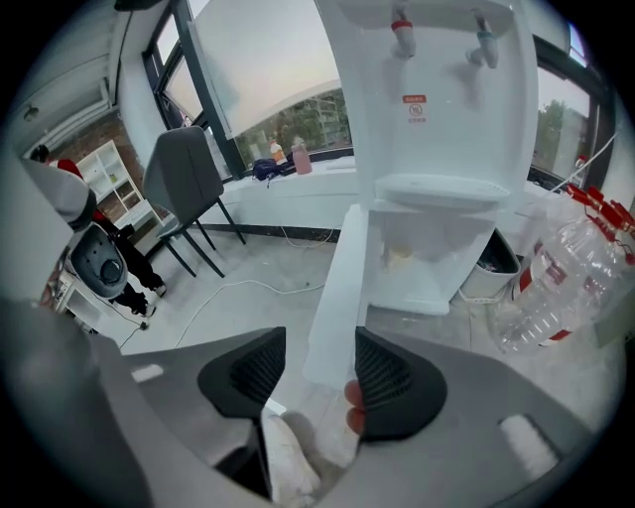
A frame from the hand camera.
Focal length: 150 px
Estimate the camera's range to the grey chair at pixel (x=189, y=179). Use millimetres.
approx. 529 mm
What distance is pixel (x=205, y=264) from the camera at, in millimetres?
approx. 1025 mm
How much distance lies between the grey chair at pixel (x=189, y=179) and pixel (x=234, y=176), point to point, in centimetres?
approx. 68.4 cm
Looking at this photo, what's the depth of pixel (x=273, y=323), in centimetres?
approx. 56.8 cm
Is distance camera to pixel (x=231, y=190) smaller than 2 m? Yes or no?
yes
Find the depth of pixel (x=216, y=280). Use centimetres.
approx. 85.7 cm
